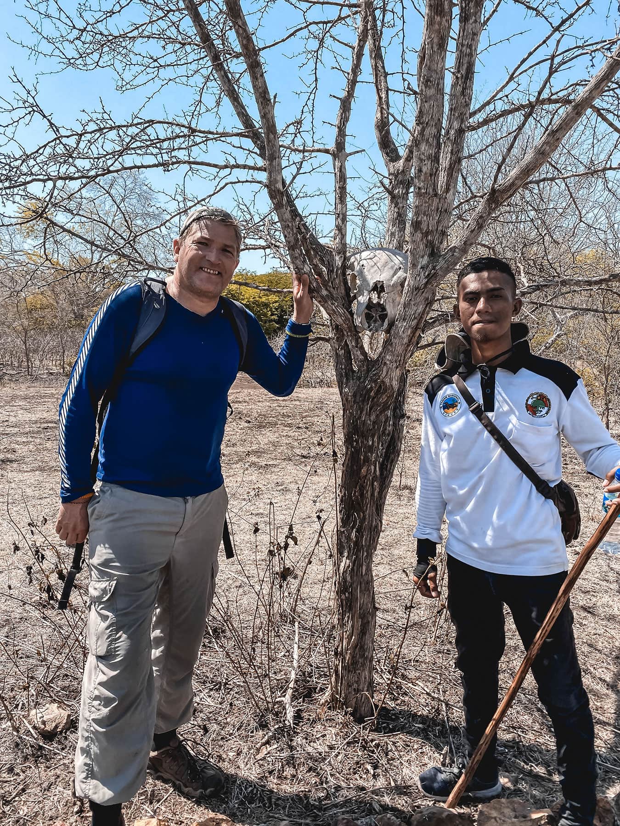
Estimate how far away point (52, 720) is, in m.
2.561
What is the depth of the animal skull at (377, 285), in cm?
226.2
